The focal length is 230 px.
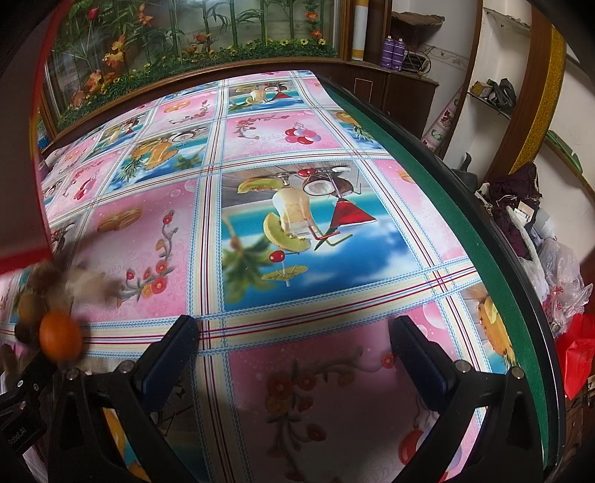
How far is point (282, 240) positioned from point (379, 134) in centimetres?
20.8

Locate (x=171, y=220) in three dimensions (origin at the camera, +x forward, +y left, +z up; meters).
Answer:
(0.157, 0.095, 0.024)

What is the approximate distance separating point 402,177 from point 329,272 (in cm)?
13.2

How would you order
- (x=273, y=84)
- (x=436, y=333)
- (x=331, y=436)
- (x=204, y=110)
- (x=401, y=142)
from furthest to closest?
(x=273, y=84)
(x=204, y=110)
(x=401, y=142)
(x=436, y=333)
(x=331, y=436)

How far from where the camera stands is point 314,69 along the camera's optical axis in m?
0.913

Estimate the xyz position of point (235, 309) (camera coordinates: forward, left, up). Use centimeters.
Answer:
(11.8, 3.2, -3.1)

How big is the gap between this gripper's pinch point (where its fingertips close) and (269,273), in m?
0.028

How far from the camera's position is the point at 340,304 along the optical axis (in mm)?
120

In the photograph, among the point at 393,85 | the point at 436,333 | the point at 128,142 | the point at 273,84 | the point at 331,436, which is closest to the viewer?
the point at 331,436

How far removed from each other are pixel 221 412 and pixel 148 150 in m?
0.302

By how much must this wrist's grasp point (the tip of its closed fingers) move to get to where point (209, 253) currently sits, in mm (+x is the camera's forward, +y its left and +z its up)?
(10, 56, 35)

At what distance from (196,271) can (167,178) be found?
0.120 m

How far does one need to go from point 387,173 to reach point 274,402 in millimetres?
202

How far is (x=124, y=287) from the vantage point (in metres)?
0.122

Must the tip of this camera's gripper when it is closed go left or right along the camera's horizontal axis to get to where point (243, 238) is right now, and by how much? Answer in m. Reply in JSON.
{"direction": "left", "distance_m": 0.035}

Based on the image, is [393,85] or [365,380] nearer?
[365,380]

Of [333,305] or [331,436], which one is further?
[333,305]

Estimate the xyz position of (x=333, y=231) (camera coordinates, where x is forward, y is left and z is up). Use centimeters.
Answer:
(15.0, -2.6, 1.3)

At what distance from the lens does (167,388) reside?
0.068 meters

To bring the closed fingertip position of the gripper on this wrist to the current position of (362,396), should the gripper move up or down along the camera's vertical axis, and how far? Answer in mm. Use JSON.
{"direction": "down", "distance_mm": 33}

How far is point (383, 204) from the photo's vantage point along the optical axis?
0.548 feet

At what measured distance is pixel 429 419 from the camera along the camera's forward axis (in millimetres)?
78

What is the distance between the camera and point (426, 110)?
1.076 metres

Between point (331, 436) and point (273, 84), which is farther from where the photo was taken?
point (273, 84)

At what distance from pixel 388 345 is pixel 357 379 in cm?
2.5

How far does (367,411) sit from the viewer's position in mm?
85

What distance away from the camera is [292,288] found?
0.126 meters
